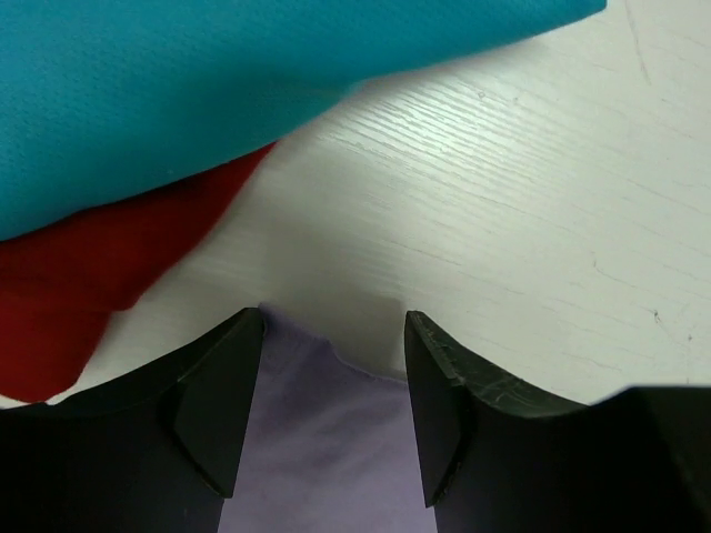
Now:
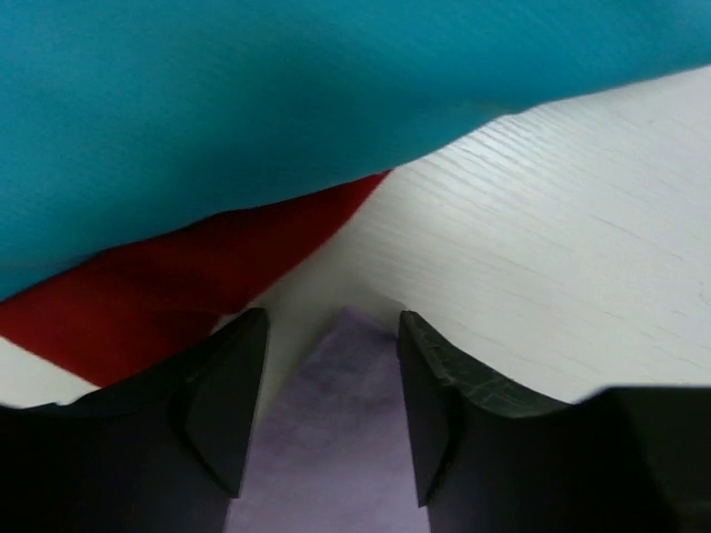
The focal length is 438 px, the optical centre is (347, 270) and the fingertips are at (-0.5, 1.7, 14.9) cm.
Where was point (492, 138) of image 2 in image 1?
[364, 125]
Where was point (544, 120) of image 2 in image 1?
[412, 104]
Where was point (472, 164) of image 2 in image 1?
[350, 153]
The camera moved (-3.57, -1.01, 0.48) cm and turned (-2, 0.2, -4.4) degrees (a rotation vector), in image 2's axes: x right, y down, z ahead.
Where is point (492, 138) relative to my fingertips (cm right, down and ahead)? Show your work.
Match in image 1: (364, 125)
Lens distortion: small
Without the rotation = (364, 125) rotated by (2, -0.2, 4.4) degrees = (374, 110)
Parallax in x = 374 - 492 = -118 px
Pixels from centre = 374 - 347 = 27 px
Depth = (focal length × move right - pixels from centre × move ahead) / parallax = (438 × (-3.57) - 27 × 0.48) / (-118) = (-1563.66 - 12.96) / (-118) = -1576.62 / (-118) = 13.4 cm
Right of the camera = (x - centre x) × depth / focal length = (492 - 347) × 13.4 / 438 = 4.4 cm
Down from the camera = (y - centre y) × depth / focal length = (138 - 270) × 13.4 / 438 = -4.0 cm
Offset = (right, down, depth) - fingertips = (4.4, -4.0, 13.4) - (-0.5, 1.7, 14.9) = (4.9, -5.7, -1.5) cm
Between the fingers? no
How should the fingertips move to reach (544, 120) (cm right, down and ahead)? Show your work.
Match in image 1: (412, 104)
Lens distortion: small
Without the rotation = (412, 104) rotated by (2, -0.2, 4.4) degrees = (425, 92)
Parallax in x = 425 - 544 = -119 px
Pixels from centre = 425 - 347 = 78 px
Depth = (focal length × move right - pixels from centre × move ahead) / parallax = (438 × (-3.57) - 78 × 0.48) / (-119) = (-1563.66 - 37.44) / (-119) = -1601.1 / (-119) = 13.5 cm
Right of the camera = (x - centre x) × depth / focal length = (544 - 347) × 13.5 / 438 = 6.1 cm
Down from the camera = (y - centre y) × depth / focal length = (120 - 270) × 13.5 / 438 = -4.6 cm
Offset = (right, down, depth) - fingertips = (6.1, -4.6, 13.5) - (-0.5, 1.7, 14.9) = (6.6, -6.3, -1.4) cm
Between the fingers? no
